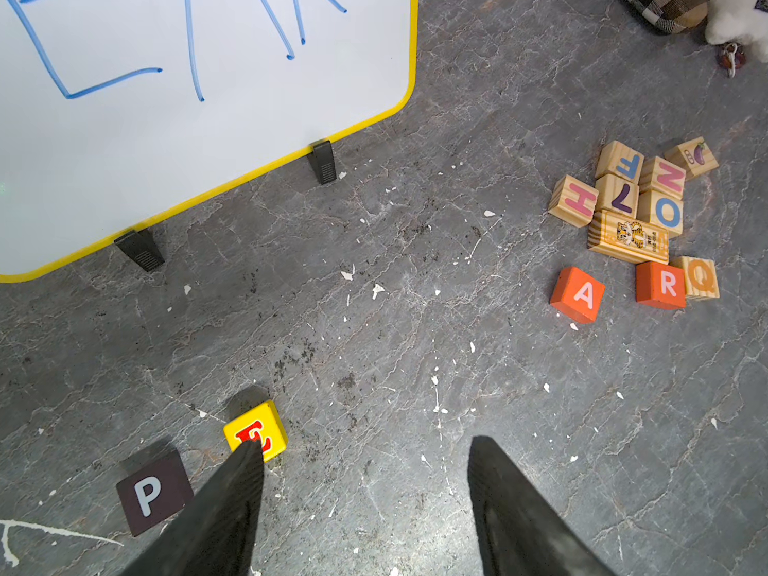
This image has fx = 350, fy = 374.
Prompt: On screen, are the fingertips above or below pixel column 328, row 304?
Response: In the picture, the fingertips are below pixel column 328, row 304.

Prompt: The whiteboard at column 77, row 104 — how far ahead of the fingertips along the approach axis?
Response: I'd say 12.1 centimetres.

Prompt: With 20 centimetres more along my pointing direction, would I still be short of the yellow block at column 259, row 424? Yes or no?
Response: no

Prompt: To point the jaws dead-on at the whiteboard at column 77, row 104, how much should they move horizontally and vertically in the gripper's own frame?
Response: Translate 14.1 centimetres to the left and 7.8 centimetres up.

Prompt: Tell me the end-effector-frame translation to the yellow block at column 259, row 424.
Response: In the gripper's frame, the offset from the fingertips to the yellow block at column 259, row 424 is 6.5 centimetres to the left, 8.6 centimetres down and 8.4 centimetres forward.

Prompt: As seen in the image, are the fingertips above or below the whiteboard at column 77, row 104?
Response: The fingertips appear below the whiteboard at column 77, row 104 in the image.

